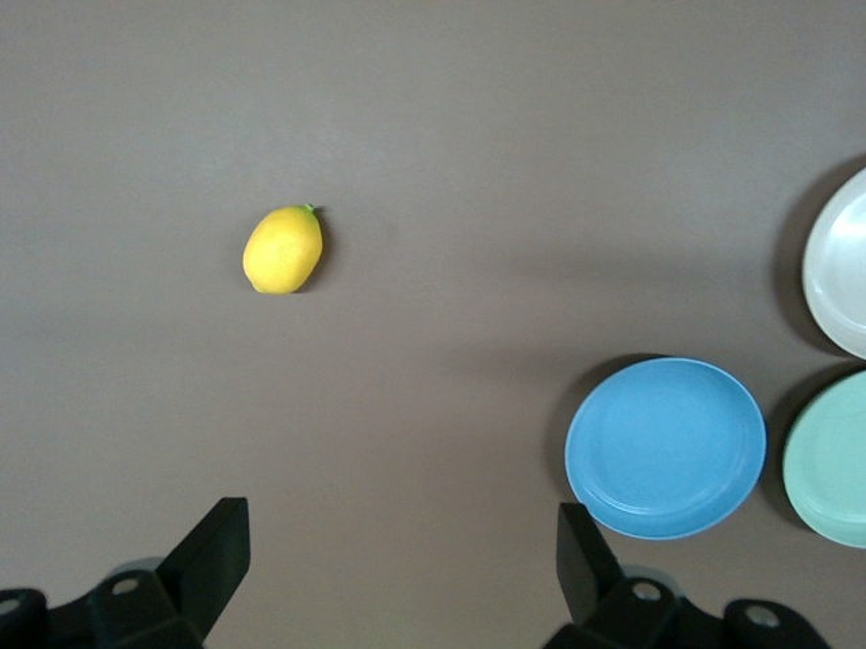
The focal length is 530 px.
Input: Camera view: the lemon left or right of the gripper?
Output: left
Input: What up/down adjustment of the end effector, in its own frame, centers it on the lemon? Answer in cm.
Output: 11.0 cm up
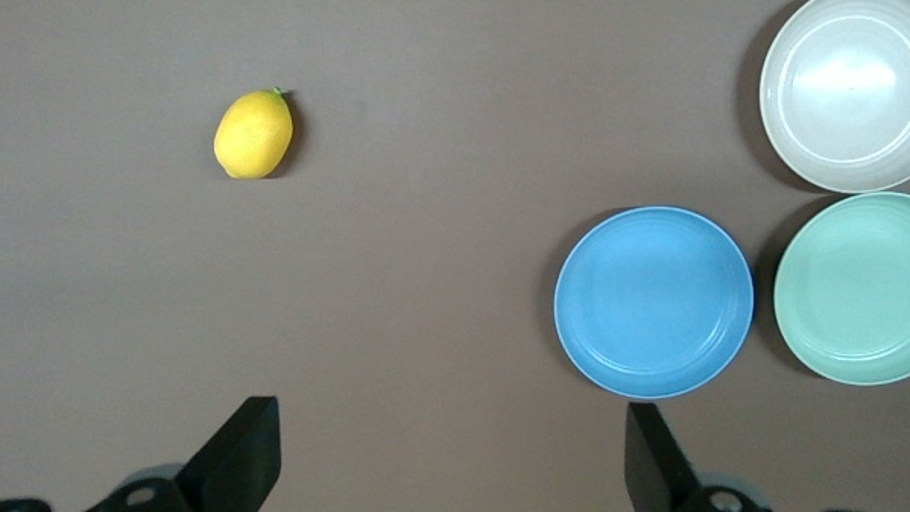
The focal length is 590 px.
Input: Camera view: the lemon left or right of the gripper?
Output: left
Input: What up/down adjustment of the end effector, in its own frame, centers it on the lemon? Answer in cm.
Output: 9.8 cm up
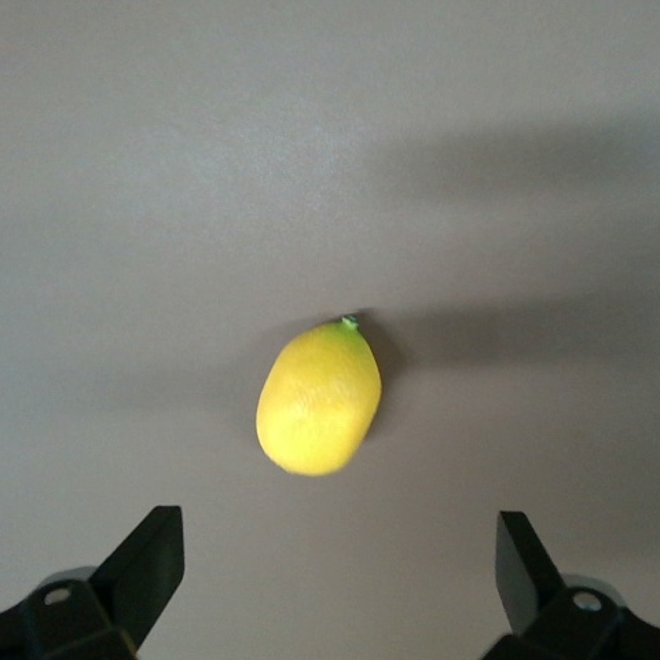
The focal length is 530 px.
Input: Camera view: the lemon left or right of the gripper?
Output: left
Input: What up/down adjustment of the end effector, in its own frame, centers it on the lemon? Answer in cm.
Output: 2.4 cm up
